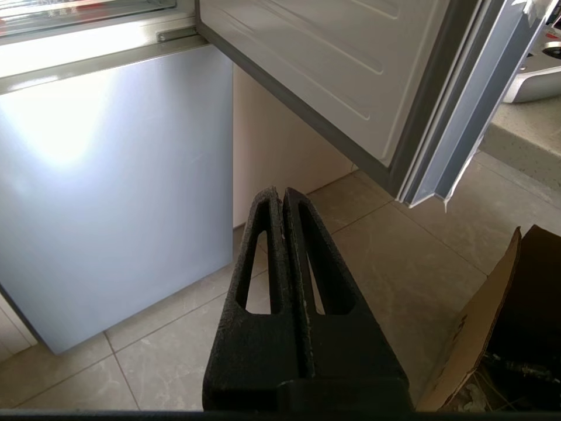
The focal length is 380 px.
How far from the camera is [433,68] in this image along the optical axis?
344 millimetres

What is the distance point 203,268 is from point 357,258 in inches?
22.11

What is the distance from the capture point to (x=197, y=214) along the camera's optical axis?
40.99 inches

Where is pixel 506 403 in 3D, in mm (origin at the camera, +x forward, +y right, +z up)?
(1060, 602, -517)

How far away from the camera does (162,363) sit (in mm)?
1070

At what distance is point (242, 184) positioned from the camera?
1222 mm

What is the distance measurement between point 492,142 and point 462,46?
230 millimetres

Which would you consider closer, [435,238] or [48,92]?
[48,92]

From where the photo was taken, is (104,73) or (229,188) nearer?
(104,73)

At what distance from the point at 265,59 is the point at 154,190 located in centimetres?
45.6

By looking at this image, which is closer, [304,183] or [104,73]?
[104,73]

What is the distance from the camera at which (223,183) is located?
1.036 meters

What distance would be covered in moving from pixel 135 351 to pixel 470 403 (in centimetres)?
93.4

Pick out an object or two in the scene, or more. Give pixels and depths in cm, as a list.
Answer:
- counter [551, 134]: 48.6 cm
- cardboard box [545, 327]: 112.8 cm

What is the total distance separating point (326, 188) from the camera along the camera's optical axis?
1.658m

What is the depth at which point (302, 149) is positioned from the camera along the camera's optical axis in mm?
1310

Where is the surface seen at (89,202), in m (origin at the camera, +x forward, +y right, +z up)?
(0.795, -0.418, 0.019)

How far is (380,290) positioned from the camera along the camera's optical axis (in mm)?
1321
